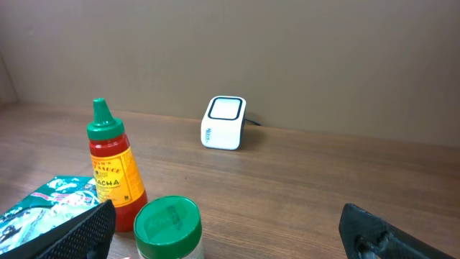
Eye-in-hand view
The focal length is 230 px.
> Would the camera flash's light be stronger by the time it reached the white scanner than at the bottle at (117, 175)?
no
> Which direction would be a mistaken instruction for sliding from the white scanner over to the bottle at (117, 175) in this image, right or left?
right
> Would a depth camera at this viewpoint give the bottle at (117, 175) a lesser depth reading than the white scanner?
yes
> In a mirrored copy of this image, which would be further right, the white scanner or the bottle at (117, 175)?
the bottle
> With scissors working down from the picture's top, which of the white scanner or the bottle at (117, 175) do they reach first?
the white scanner
